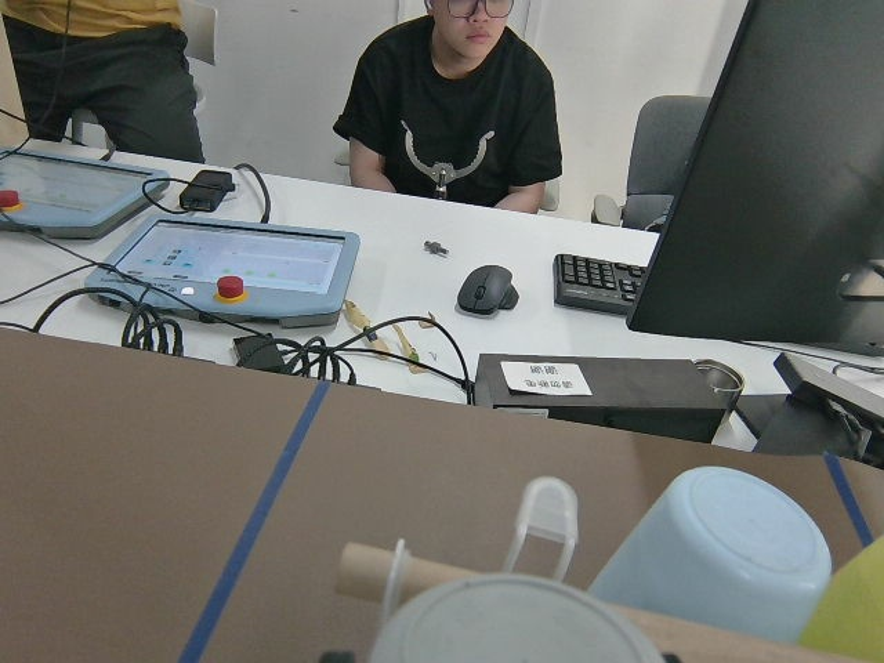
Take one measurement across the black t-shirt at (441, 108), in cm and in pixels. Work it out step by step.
Physical size ≈ 48.1 cm
Edge pixels: (350, 96), (555, 125)
Size in the image = sqrt((555 - 350)^2 + (125 - 96)^2) = 207 px
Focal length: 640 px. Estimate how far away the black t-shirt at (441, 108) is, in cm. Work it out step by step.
Distance = focal length * physical size / size in the image = 640 * 48.1 / 207 = 148.7 cm
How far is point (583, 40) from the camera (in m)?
2.104
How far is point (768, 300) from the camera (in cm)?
55.8
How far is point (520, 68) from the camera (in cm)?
141.0
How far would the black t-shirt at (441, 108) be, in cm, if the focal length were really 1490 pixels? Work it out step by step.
Distance = focal length * physical size / size in the image = 1490 * 48.1 / 207 = 346.2 cm
